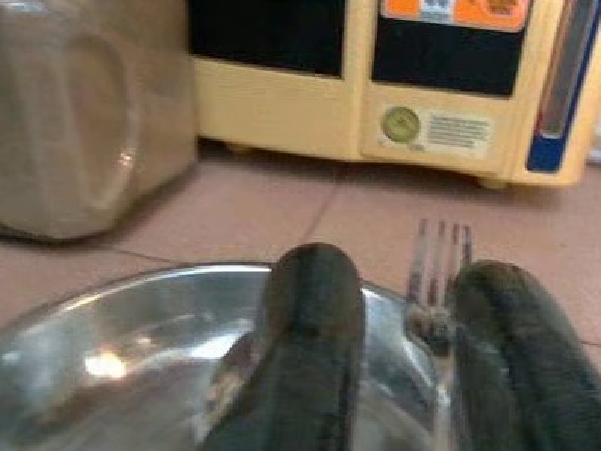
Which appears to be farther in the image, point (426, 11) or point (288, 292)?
point (426, 11)

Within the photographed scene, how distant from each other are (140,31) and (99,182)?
0.209 ft

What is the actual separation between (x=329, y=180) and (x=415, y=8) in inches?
4.14

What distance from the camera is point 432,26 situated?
287 mm

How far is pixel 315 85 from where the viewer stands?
31.2 centimetres

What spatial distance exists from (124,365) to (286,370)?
14.7 centimetres

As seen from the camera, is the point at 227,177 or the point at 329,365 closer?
the point at 329,365

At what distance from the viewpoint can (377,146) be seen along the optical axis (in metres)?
0.319

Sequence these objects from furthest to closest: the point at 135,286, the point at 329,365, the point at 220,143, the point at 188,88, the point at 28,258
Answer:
the point at 220,143 > the point at 188,88 > the point at 28,258 > the point at 135,286 > the point at 329,365

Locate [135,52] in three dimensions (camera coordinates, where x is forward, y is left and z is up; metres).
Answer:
(0.262, 0.066, 0.070)

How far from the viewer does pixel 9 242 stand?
0.910ft

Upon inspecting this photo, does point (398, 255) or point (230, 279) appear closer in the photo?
point (230, 279)

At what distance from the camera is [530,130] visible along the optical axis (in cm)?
30.0

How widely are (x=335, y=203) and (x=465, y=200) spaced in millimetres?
75

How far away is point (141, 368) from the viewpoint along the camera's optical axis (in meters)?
0.202

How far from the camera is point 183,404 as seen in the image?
19.5cm

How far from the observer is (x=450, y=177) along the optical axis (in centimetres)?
36.2

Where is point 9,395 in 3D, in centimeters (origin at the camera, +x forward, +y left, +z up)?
(17.9, 8.2, -4.8)

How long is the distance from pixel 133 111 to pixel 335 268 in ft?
0.650

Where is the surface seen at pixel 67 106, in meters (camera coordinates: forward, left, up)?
(0.239, 0.085, 0.044)

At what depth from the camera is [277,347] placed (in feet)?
0.239

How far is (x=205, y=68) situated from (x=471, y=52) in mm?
134

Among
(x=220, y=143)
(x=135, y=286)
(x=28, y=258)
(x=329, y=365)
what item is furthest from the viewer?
(x=220, y=143)
